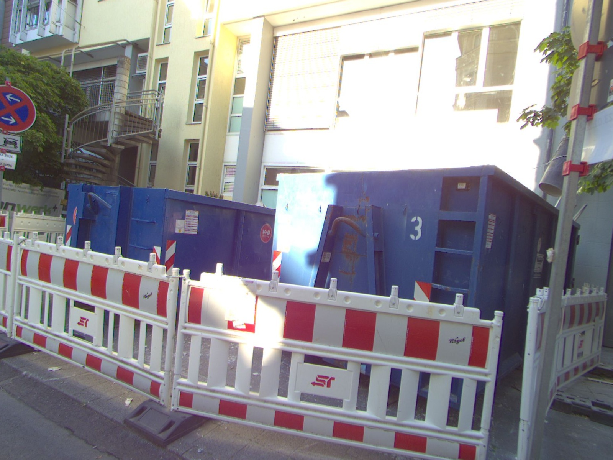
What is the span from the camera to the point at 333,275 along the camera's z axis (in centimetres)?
397

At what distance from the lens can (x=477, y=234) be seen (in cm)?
321

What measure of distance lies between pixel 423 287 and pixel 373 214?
0.77 metres

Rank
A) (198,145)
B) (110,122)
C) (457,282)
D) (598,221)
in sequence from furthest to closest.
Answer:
(198,145), (110,122), (598,221), (457,282)

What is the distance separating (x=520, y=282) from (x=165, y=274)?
13.4 ft

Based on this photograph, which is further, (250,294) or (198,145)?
(198,145)

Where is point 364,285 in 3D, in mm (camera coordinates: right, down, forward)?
(564, 519, 3716)

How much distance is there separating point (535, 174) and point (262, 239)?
5.96m

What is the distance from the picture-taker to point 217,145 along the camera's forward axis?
12.7m

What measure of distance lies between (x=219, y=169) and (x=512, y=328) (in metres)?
10.6

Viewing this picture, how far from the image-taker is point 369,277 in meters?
3.63

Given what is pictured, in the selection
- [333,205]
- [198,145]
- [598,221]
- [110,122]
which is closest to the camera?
[333,205]

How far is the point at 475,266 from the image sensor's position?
3.09 meters

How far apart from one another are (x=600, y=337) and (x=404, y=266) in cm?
382

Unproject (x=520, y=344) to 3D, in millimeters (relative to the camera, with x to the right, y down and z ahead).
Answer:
(2480, 1275, 4478)

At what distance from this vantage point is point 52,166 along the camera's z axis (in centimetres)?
1084

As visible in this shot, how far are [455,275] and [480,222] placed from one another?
50cm

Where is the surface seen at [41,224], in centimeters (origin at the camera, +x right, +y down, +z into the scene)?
(-700, -13, 965)

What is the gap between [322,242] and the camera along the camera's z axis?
3.88 metres

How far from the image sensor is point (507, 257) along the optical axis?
12.5ft

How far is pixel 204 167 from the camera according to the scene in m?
12.2

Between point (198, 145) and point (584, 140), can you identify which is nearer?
point (584, 140)

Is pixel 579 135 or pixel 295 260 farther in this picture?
pixel 295 260
